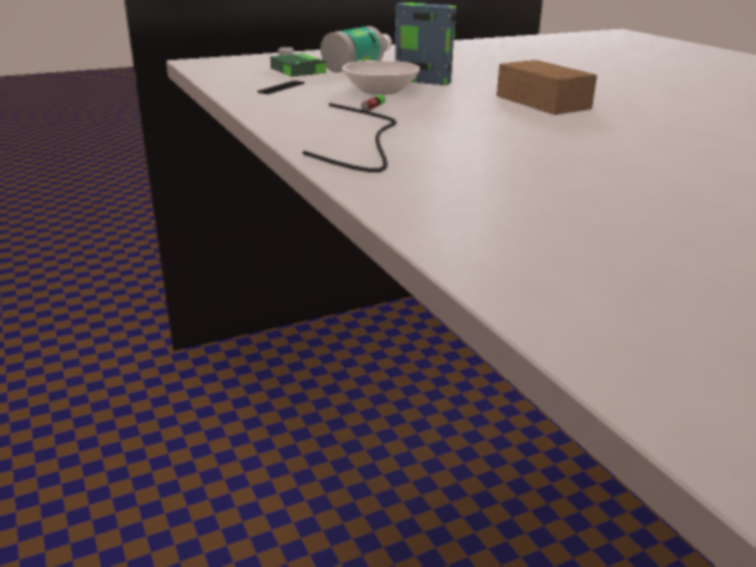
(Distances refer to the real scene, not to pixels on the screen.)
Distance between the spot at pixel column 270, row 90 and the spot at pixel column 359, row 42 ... 21.6 centimeters
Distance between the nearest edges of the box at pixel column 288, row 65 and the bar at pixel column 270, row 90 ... 4.0 centimeters
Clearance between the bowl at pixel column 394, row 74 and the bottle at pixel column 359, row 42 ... 6.4 centimeters
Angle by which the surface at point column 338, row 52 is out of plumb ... 0 degrees
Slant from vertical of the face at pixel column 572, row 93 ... 0 degrees
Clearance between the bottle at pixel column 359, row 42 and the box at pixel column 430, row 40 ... 7.5 centimeters
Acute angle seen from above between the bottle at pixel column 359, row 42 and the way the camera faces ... 38 degrees
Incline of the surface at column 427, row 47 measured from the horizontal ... 90 degrees
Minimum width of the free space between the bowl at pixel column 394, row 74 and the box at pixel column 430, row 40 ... 1.8 centimeters
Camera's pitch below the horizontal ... 27 degrees
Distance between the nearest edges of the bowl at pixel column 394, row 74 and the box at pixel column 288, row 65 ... 9.6 centimeters
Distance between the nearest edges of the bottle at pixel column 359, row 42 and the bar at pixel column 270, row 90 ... 9.9 centimeters
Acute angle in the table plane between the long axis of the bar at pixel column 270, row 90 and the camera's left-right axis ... 59 degrees
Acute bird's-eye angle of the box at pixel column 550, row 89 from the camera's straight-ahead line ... 31 degrees
